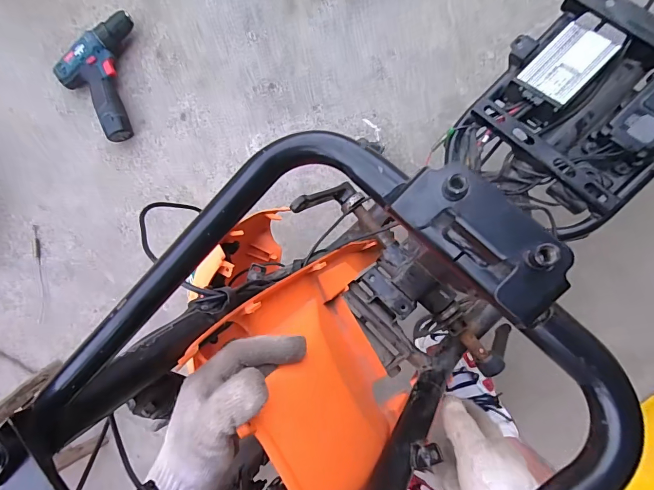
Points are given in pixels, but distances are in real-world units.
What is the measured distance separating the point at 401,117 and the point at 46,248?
0.772m

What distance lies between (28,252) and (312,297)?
0.701 meters

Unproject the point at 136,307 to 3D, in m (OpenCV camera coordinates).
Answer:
(-0.108, 0.036, 0.203)

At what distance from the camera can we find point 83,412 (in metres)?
0.227

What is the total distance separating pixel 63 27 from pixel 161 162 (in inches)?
13.23

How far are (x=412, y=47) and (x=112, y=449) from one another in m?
1.000

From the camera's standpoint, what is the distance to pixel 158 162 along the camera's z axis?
2.463 ft

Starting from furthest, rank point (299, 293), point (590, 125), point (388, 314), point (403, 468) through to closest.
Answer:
point (590, 125) → point (388, 314) → point (299, 293) → point (403, 468)

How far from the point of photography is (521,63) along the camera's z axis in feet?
1.735

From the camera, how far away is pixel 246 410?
0.248 meters

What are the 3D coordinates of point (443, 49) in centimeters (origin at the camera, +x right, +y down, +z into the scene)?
(20.2, -34.5, 74.6)

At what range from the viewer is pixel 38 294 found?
74.4cm

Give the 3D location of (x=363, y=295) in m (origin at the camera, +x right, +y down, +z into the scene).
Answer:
(0.043, 0.067, 0.491)

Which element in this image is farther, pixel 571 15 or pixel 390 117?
pixel 390 117

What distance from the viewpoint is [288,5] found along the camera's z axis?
742 millimetres

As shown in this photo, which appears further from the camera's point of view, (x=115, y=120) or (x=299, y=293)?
(x=115, y=120)

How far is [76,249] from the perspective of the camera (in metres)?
0.749

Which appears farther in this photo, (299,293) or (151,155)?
(151,155)

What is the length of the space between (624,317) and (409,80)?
57.0 centimetres

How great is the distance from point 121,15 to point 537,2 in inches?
29.15

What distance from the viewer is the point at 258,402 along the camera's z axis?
251 mm

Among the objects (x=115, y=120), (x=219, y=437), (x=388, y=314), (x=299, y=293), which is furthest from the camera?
(x=115, y=120)

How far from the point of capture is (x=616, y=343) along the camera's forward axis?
736mm
